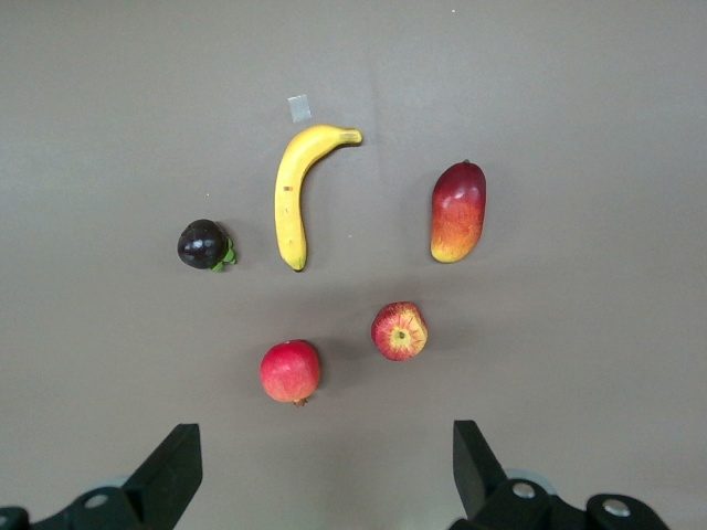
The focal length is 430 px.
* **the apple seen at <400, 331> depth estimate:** 52 cm.
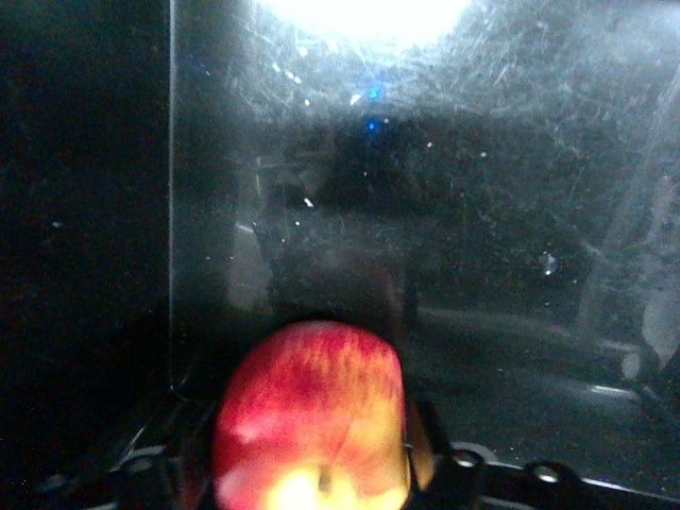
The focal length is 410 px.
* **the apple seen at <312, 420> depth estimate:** 12 cm.
